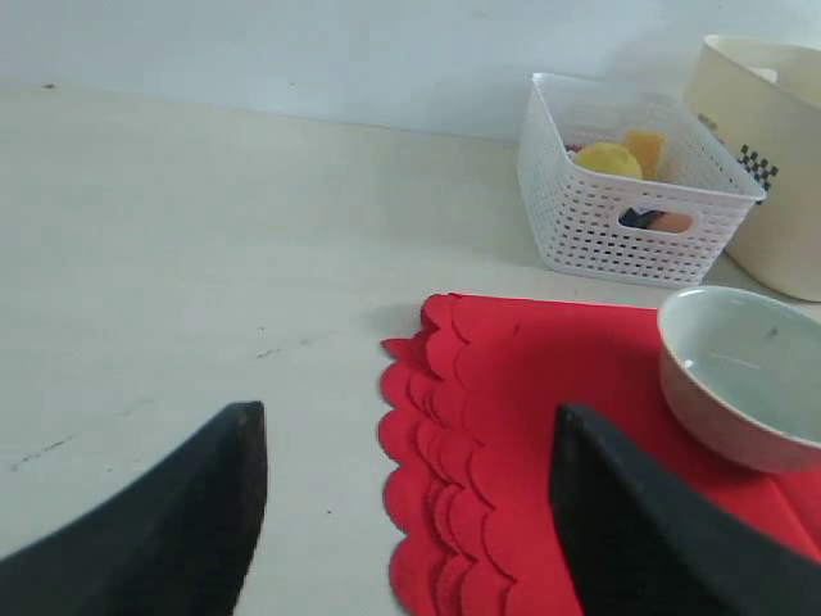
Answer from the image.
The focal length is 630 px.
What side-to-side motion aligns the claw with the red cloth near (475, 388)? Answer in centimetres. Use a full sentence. Measured left/right from the fingertips, the red cloth near (475, 388) sits 4 cm to the right.
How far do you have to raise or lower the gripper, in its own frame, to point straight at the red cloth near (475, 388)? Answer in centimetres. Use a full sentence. The gripper's vertical error to the red cloth near (475, 388), expressed in its own frame, is 12 cm down.
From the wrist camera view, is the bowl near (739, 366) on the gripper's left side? No
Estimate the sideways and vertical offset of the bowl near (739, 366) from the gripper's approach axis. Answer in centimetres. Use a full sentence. To center the bowl near (739, 366) on the tool axis, the gripper moves 21 cm to the right and 12 cm down.
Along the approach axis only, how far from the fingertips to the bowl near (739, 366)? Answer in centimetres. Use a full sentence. Projected onto the approach axis, the distance from the fingertips to the bowl near (739, 366) comes to 26 cm.
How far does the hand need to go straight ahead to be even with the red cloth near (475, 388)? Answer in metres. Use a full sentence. The along-axis distance from the fingertips to the red cloth near (475, 388) works out to 0.22 m.
